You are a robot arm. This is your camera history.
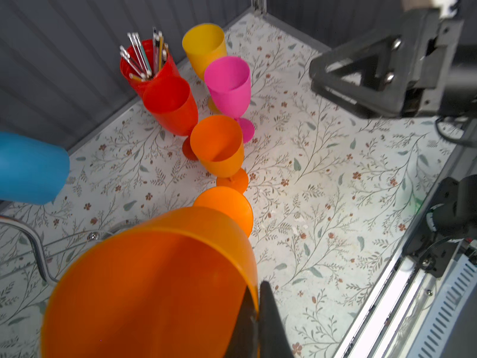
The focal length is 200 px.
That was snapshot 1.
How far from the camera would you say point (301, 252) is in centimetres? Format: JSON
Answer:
{"result_cm": 39.5}
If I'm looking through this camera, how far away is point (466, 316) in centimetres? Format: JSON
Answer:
{"result_cm": 31.5}
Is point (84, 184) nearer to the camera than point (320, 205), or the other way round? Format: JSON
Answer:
{"result": "point (320, 205)"}
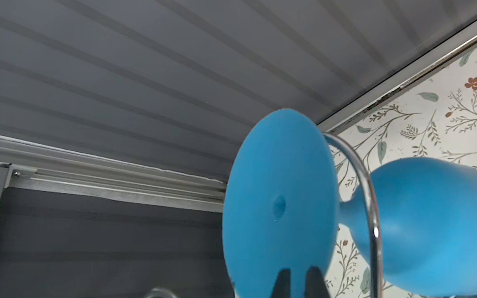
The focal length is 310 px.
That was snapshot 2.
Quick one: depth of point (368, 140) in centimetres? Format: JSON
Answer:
{"result_cm": 45.5}
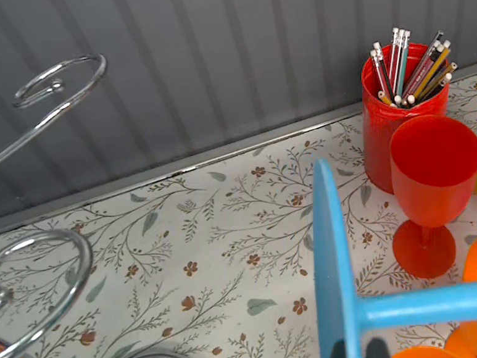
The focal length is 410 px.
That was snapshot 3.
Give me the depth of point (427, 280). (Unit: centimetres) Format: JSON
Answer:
{"result_cm": 44.6}
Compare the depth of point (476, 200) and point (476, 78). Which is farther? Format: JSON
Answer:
{"result": "point (476, 78)"}
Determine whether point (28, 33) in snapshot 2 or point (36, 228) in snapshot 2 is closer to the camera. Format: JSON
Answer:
{"result": "point (28, 33) in snapshot 2"}
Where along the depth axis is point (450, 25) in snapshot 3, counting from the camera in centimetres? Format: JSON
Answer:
{"result_cm": 58.0}
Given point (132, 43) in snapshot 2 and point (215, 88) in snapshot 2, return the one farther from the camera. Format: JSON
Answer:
{"result": "point (215, 88) in snapshot 2"}
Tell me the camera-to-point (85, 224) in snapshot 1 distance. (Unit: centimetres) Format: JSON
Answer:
{"result_cm": 48.4}
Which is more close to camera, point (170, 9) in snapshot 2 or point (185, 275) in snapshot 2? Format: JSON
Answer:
{"result": "point (170, 9) in snapshot 2"}
